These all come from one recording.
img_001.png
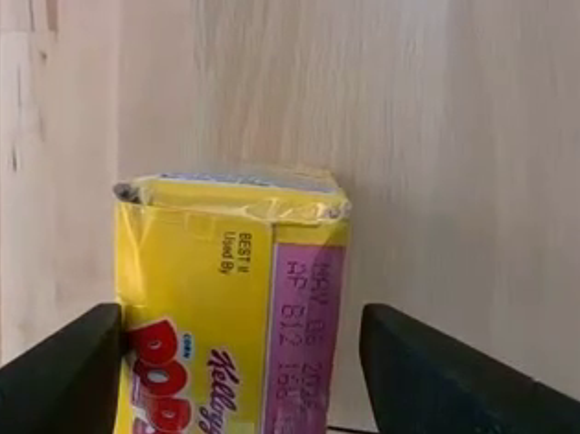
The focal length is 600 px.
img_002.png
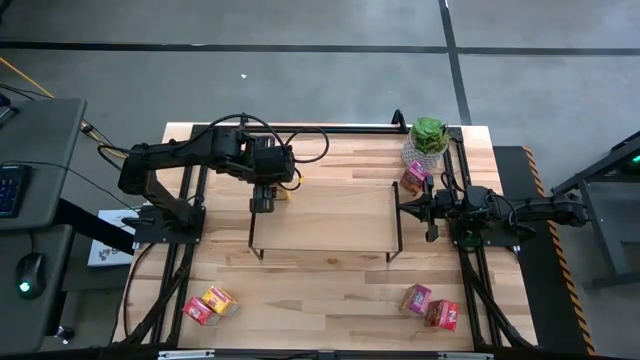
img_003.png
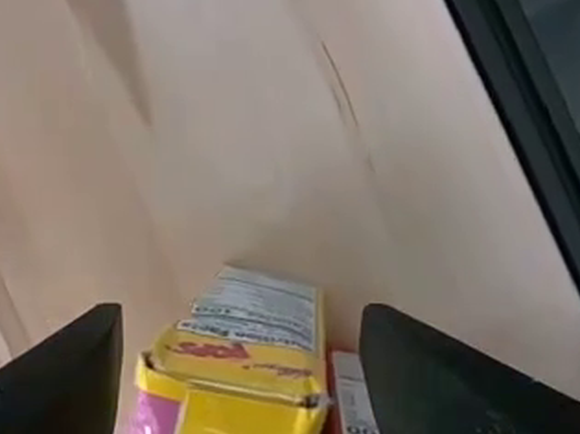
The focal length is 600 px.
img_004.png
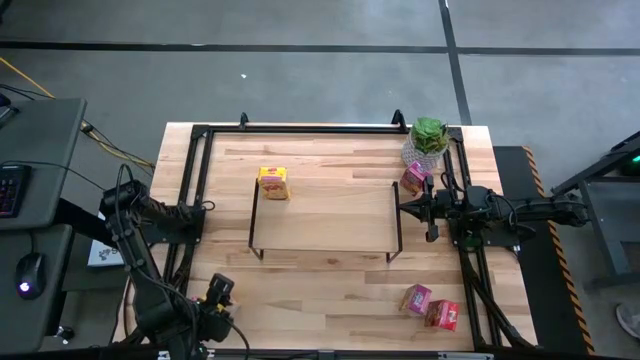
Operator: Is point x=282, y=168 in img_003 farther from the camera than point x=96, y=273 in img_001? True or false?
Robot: false
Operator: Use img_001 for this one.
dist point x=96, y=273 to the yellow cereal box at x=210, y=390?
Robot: 30.7 centimetres
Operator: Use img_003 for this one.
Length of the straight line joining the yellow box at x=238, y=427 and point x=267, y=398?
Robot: 1.0 centimetres
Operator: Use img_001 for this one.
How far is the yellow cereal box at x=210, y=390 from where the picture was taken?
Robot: 10.5 centimetres
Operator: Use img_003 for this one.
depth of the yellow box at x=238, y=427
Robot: 13.8 centimetres
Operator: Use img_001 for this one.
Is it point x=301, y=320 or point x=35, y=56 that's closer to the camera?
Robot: point x=301, y=320
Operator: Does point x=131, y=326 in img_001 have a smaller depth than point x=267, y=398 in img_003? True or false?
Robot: true
